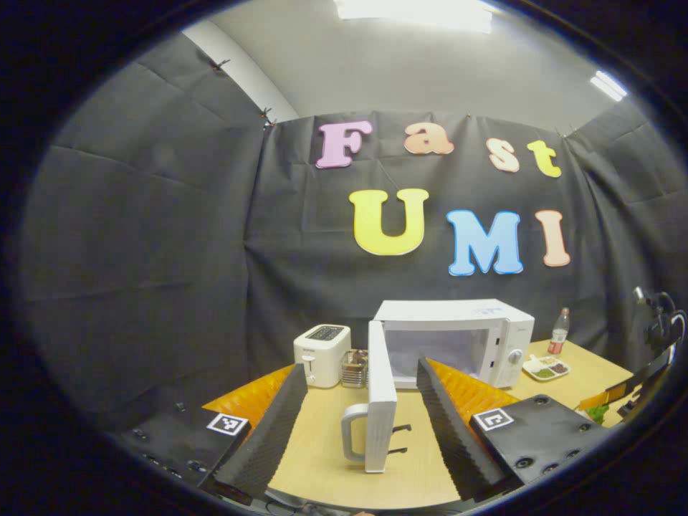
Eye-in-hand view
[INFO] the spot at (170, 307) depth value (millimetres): 616
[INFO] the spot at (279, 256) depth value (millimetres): 1036
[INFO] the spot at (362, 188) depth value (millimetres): 1032
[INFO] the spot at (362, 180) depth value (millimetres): 1038
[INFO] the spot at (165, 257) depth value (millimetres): 624
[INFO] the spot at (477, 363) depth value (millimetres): 514
